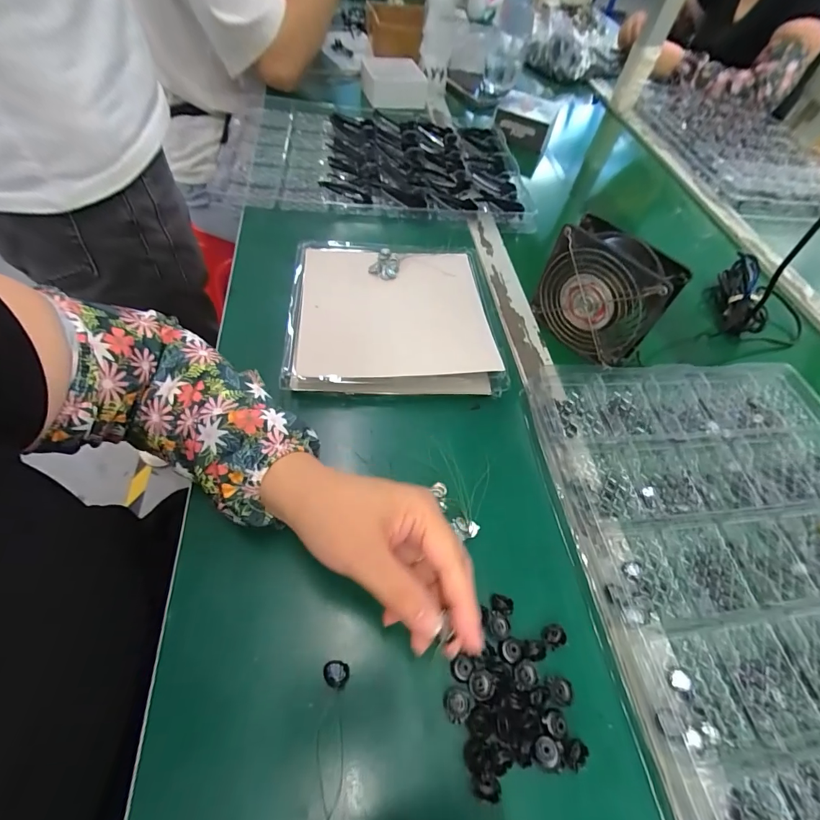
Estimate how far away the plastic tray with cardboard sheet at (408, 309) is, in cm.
41.8
